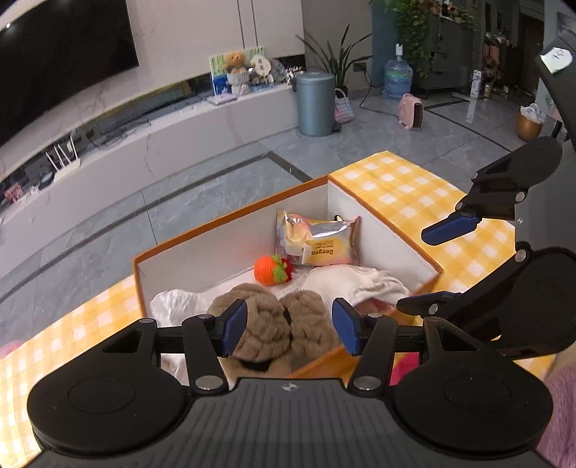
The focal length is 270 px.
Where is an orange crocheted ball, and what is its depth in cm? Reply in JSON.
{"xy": [270, 271], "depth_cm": 35.4}
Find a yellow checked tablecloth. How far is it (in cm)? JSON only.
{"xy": [406, 191], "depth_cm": 52.0}
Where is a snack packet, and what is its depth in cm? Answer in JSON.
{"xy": [318, 239], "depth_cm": 34.6}
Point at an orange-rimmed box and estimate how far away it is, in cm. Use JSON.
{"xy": [230, 230], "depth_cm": 34.3}
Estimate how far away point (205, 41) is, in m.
1.258
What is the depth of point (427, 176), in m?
0.555
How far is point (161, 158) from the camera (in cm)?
135.0
